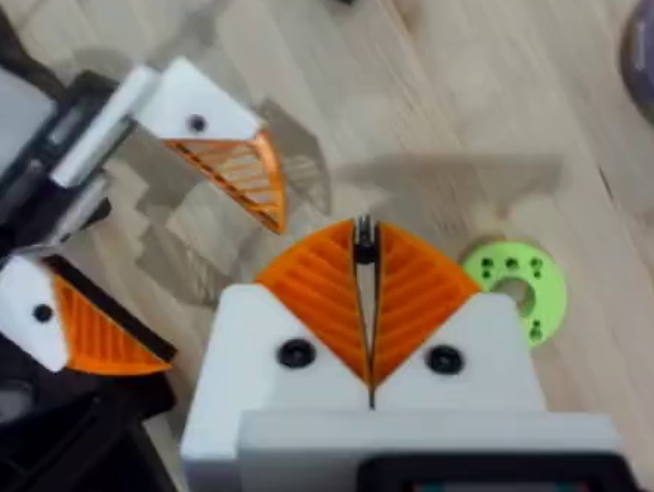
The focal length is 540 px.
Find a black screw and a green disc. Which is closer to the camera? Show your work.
Black screw: pixel (296, 351), depth ≈ 12.8 cm
Green disc: pixel (503, 264), depth ≈ 43.2 cm
Depths: 12.8 < 43.2
Answer: black screw
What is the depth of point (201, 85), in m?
0.27
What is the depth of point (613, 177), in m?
0.44
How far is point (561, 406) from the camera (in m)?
0.46
